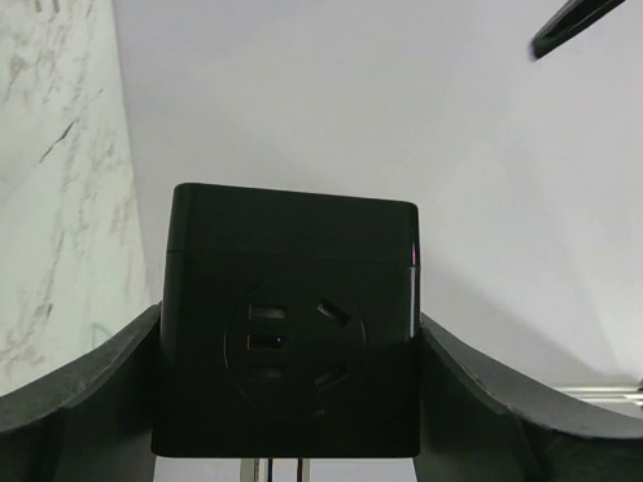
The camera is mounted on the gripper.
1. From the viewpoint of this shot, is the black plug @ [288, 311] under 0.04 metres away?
no
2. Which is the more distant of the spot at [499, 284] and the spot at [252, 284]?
It's the spot at [499, 284].
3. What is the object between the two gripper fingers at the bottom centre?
a black plug adapter
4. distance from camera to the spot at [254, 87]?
Maybe 0.64 metres.
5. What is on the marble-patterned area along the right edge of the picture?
The marble-patterned area is along the left edge, not the right.
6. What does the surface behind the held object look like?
plain, smooth and whitish
